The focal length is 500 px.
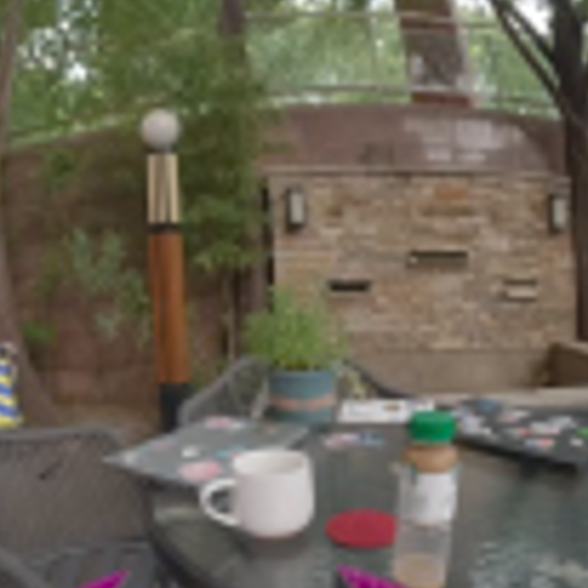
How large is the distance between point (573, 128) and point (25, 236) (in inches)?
181.57

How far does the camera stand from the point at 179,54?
315.5 centimetres

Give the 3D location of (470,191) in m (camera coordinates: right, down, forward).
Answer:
(1.393, -0.845, 3.722)

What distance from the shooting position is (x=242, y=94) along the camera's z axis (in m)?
3.202

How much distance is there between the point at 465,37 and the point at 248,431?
409.5cm

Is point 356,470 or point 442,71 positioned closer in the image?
point 356,470

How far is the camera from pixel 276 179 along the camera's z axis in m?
3.624

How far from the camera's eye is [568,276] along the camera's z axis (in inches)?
149.58

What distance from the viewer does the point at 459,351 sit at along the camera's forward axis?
12.273 feet

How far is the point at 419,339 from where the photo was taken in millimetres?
3713

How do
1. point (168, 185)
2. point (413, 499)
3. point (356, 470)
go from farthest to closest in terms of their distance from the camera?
point (168, 185) > point (356, 470) > point (413, 499)

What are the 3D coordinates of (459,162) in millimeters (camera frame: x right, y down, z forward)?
(1324, -1081, 3758)

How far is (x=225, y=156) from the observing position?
3.196 metres

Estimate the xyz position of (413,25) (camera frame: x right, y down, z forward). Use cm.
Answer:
(105.0, -230.6, 369.3)

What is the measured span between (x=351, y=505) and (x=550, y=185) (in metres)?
3.996

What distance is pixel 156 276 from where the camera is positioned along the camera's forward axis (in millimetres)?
2876

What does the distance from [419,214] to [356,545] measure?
11.262 ft

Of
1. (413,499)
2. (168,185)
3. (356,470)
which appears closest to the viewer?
(413,499)

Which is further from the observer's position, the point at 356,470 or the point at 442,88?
the point at 442,88

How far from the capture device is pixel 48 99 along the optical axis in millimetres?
3296

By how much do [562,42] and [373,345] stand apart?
3.240m

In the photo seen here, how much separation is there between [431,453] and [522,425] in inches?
22.35

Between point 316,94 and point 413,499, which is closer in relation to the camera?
point 413,499
